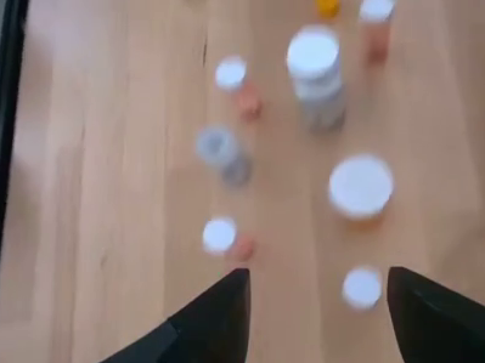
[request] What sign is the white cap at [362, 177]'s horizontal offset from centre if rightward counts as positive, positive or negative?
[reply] positive
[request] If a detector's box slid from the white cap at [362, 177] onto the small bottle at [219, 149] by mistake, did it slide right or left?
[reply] left
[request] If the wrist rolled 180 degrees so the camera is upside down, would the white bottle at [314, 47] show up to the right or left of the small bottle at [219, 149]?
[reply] left
